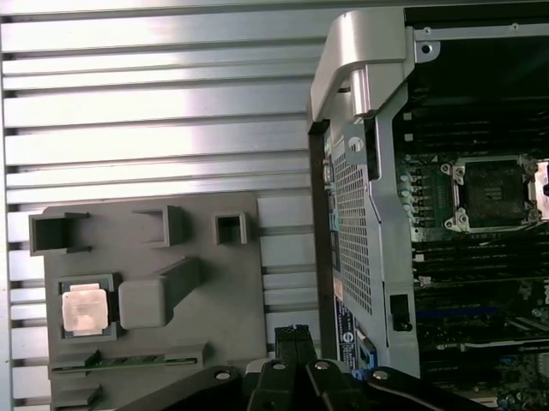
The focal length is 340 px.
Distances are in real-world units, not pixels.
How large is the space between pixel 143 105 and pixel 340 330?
12.00 inches

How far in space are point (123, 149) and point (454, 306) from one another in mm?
369

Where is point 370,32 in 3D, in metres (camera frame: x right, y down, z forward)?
(0.053, -0.097, 0.186)

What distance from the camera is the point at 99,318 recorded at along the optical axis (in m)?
0.33

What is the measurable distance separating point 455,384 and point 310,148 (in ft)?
0.89

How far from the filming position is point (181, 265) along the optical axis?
11.31 inches

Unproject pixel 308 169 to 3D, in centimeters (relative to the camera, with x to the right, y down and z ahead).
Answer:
(3.7, -4.1, 35.4)

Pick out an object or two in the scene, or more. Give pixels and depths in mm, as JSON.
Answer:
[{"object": "socket", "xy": [491, 193], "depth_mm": 334}]

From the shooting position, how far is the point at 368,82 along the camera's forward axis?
188 mm

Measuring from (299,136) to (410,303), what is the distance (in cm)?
21.9

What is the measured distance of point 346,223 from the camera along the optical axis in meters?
0.27

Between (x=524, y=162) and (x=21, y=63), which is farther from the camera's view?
(x=21, y=63)

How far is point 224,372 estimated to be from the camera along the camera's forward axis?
4.15 inches

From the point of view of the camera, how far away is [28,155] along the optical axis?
352mm

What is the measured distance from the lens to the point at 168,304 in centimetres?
21.2

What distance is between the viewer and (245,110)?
1.166 ft

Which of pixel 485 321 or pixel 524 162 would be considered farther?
pixel 524 162

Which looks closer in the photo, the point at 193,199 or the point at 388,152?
the point at 388,152
